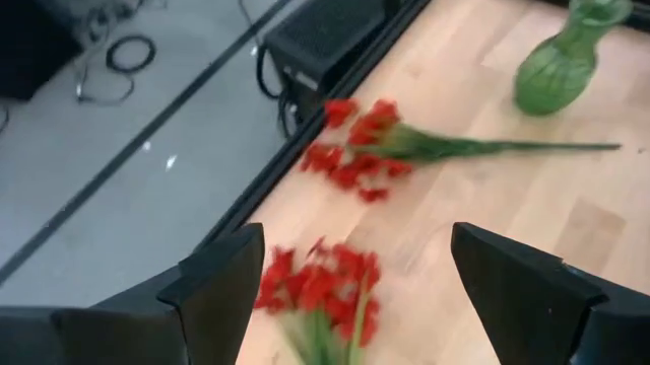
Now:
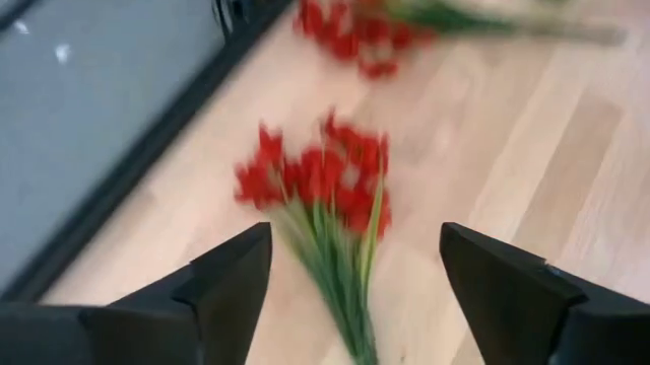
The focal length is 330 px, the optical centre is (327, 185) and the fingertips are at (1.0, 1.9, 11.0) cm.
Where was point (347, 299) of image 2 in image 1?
out of view
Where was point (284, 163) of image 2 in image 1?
[292, 277]
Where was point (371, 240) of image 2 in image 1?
[355, 344]
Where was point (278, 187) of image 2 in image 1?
[285, 295]
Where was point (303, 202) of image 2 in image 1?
[304, 309]
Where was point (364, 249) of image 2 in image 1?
[350, 355]
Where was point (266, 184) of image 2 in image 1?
[276, 293]
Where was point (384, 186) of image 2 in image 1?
[371, 296]
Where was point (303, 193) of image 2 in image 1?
[303, 301]
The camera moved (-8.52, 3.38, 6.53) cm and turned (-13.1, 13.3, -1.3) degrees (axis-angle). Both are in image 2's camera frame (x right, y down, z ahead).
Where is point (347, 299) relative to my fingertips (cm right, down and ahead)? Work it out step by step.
Match in image 1: out of view, so can't triangulate
Estimated depth ≈ 26.1 cm
Right of the camera = (x − centre x) × depth / focal length = (347 − 327) × 26.1 / 330 = 1.6 cm
Down from the camera = (y − centre y) × depth / focal length = (299 − 185) × 26.1 / 330 = 9.0 cm
Offset = (right, down, depth) − fingertips = (1.6, 9.0, 26.1) − (1.0, 1.9, 11.0) = (0.6, 7.1, 15.1) cm
Would the fingertips close on that exact spot? no
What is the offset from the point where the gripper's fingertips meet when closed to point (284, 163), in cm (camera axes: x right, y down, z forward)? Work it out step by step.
Match in image 1: (292, 277)
Lens distortion: small
Without the rotation = (292, 277) rotated by (13.1, -13.3, 1.3) degrees = (212, 200)
Disparity in x = 212 − 284 = -72 px
Pixels from centre = 212 − 327 = -115 px
Depth = (focal length × move right − pixels from centre × move ahead) / disparity = (330 × (-8.52) − (-115) × 6.53) / (-72) = (-2811.6 − (-750.95)) / (-72) = -2060.65 / (-72) = 28.6 cm
Right of the camera = (x − centre x) × depth / focal length = (284 − 327) × 28.6 / 330 = -3.7 cm
Down from the camera = (y − centre y) × depth / focal length = (163 − 185) × 28.6 / 330 = -1.9 cm
Offset = (right, down, depth) − fingertips = (-3.7, -1.9, 28.6) − (1.0, 1.9, 11.0) = (-4.7, -3.8, 17.6) cm
Would the fingertips close on that exact spot? no
